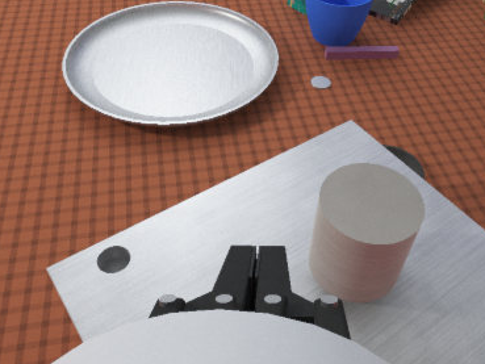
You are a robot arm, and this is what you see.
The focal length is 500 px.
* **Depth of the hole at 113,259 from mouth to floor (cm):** 1.2
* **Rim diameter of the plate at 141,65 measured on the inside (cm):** 20.4
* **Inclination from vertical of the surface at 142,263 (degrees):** 90
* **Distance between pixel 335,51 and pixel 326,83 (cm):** 4.8
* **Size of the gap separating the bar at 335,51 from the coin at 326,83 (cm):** 3.3
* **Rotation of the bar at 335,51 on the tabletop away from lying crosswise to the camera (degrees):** 4
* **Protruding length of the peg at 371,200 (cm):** 5.3
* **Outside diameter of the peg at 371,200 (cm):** 5.1
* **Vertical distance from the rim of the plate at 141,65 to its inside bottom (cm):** 1.3
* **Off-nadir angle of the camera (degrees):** 42
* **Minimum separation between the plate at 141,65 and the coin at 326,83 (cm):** 3.7
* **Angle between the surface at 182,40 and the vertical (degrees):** 90
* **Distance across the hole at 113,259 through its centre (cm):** 1.8
